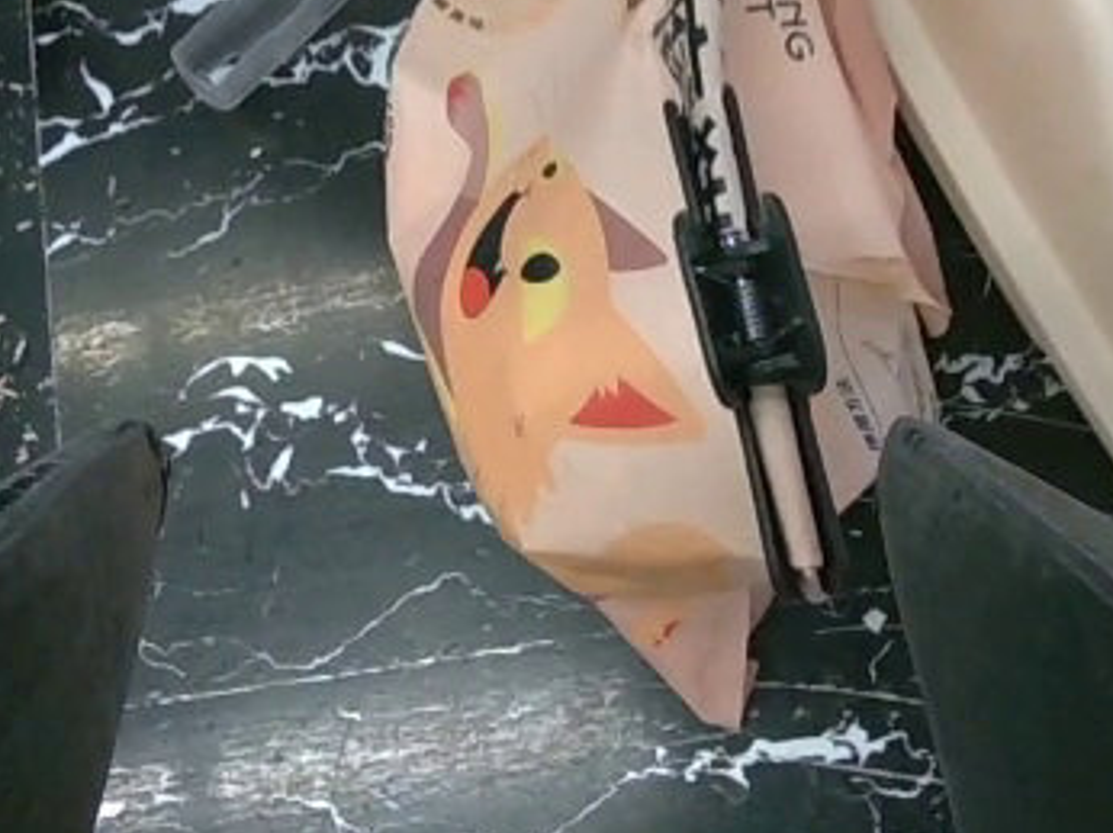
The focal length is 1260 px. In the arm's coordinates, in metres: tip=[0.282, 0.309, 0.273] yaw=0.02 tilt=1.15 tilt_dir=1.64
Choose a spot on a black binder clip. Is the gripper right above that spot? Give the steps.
Black binder clip: at (744, 281)
Where the gripper would land: (599, 546)
Offset right in the image ≈ 0.031 m
Offset up in the image ≈ 0.042 m
Image right, in the arm's axes = (cos(yaw), sin(yaw)) = (cos(0.02), sin(0.02)) = (1.000, 0.020)
Image up, in the arm's axes = (-sin(yaw), cos(yaw)) = (-0.020, 1.000)
Move = offset right × image right + offset up × image up = 0.031 × (1.000, 0.020) + 0.042 × (-0.020, 1.000) = (0.030, 0.043) m
New position = tip + move = (0.282, 0.309) + (0.030, 0.043) = (0.312, 0.352) m
Length of the move = √(0.030² + 0.043²) = 0.052 m
Lined up (within 0.02 m)? 0.052 ≥ 0.02, so no
